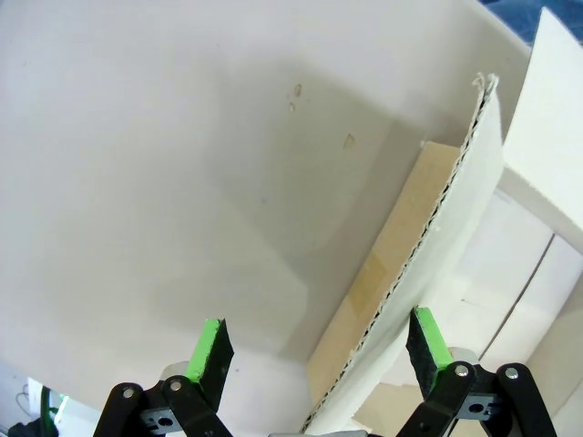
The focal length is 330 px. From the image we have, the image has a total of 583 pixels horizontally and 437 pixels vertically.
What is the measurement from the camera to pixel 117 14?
199 mm

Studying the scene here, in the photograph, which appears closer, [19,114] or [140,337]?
[19,114]

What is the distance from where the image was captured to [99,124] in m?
0.222

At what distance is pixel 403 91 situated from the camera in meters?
0.223

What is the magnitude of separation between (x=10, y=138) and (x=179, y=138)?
0.154 m

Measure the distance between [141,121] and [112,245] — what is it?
0.342ft

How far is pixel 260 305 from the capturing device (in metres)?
0.272

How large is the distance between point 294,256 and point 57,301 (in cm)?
22.1

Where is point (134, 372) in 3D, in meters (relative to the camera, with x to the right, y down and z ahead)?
(-0.151, 0.148, 0.287)

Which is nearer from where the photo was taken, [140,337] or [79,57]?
[79,57]

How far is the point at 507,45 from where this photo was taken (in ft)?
0.701

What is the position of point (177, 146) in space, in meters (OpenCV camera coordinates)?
(-0.079, -0.058, 0.230)

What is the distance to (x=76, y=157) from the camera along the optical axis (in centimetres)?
22.3

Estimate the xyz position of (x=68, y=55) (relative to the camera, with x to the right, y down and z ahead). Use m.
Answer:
(-0.171, -0.135, 0.199)

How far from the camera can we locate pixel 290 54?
0.209 metres

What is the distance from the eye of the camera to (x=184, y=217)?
0.246m

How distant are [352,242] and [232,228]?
3.70 inches

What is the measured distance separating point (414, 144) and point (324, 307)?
15.2 cm

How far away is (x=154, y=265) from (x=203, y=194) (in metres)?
0.079

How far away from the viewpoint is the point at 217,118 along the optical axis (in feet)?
0.731
